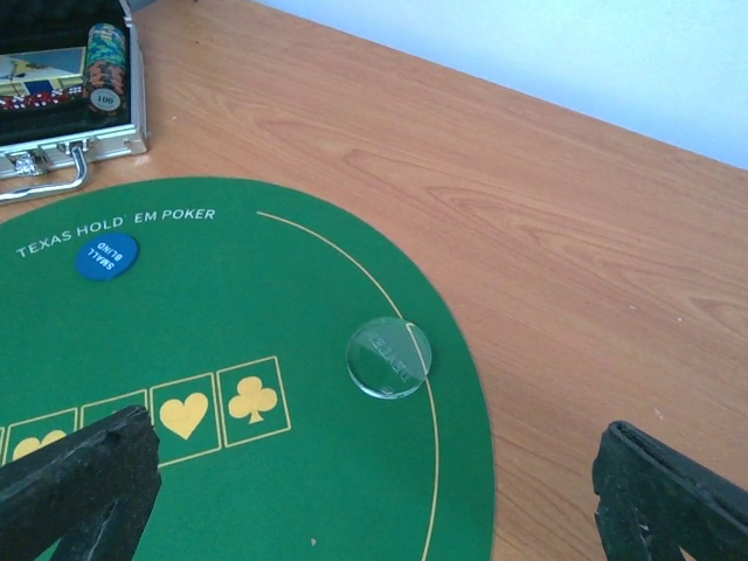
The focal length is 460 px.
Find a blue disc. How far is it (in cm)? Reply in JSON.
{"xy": [108, 256], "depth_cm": 37.6}
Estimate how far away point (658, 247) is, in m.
0.396
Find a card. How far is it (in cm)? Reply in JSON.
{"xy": [185, 408], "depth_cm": 30.7}
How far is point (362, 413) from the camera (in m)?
0.307
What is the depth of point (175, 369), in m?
0.323
